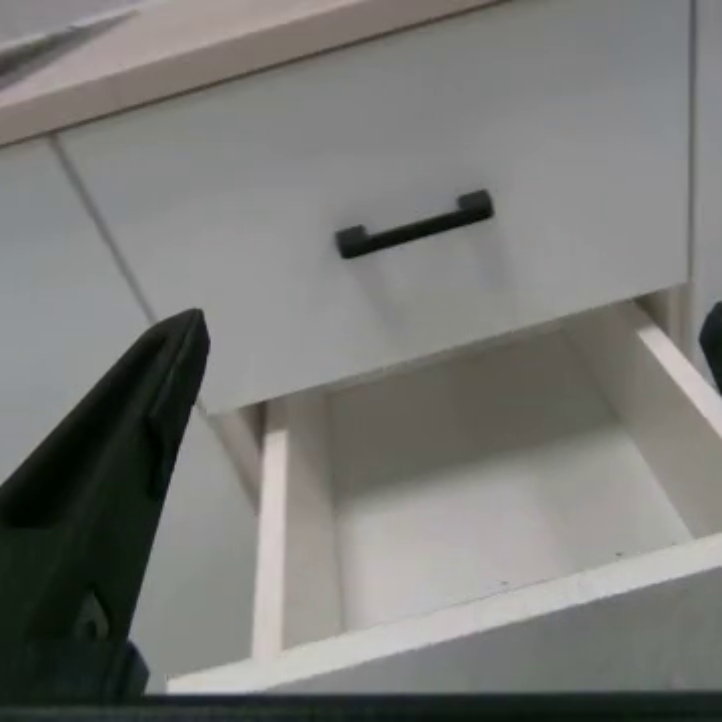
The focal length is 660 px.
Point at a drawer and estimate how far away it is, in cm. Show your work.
Location: (516, 101)
Opposite edges: (132, 274), (686, 116)
Span in pixels = √((686 − 132)² + (274 − 116)²) = 576 px
Real span ≈ 37.2 cm
Depth = focal length × real span ÷ span in pixels = 660 × 37.2 ÷ 576 = 42.6 cm
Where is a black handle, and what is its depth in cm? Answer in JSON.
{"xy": [355, 241], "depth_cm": 41.9}
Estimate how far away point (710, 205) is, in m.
0.459
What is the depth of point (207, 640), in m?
0.633
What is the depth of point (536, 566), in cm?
54.1
